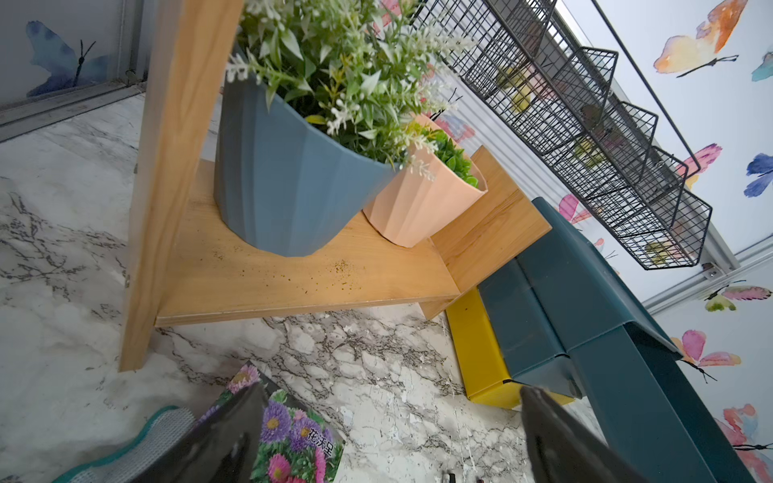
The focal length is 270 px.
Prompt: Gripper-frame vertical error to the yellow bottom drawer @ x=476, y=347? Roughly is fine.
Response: Move the gripper 21 cm down.

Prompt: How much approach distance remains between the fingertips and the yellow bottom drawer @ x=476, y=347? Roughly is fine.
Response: 23 cm in the pointing direction.

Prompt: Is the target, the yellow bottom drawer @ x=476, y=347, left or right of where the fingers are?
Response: From what I can see, right.

